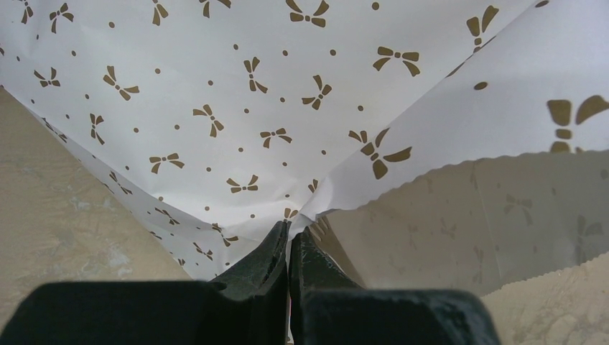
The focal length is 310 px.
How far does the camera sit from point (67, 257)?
0.931 feet

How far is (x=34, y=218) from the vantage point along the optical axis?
280 mm

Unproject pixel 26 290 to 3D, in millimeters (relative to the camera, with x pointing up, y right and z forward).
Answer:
(-105, -257, 279)

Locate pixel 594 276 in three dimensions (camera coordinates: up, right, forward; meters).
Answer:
(-0.114, 0.325, 0.348)

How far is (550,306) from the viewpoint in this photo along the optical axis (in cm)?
34.1

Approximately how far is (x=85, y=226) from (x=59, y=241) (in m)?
0.03

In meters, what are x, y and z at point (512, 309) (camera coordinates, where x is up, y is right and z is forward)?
(-0.147, 0.224, 0.336)

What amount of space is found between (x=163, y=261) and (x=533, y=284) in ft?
1.29

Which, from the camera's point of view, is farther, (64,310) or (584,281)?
(584,281)

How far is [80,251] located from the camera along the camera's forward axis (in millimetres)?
285

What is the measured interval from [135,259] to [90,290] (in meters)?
0.30

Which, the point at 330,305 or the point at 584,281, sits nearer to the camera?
the point at 330,305

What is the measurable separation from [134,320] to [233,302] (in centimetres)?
1.2

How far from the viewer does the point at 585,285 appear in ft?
1.14

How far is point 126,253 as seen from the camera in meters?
0.29

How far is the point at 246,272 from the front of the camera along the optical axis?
0.273ft

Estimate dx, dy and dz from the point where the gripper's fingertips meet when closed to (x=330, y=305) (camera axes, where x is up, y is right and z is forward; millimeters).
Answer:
(10, 10, -116)

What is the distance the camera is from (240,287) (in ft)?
0.23

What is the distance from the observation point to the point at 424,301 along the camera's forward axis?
0.03 m

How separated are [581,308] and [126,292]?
0.47 m

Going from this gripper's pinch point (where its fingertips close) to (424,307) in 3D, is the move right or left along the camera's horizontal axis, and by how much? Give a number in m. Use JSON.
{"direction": "right", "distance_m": 0.019}

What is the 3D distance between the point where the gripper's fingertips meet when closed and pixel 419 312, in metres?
0.12

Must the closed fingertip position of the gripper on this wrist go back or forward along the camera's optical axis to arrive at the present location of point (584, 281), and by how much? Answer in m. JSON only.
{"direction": "forward", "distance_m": 0.198}
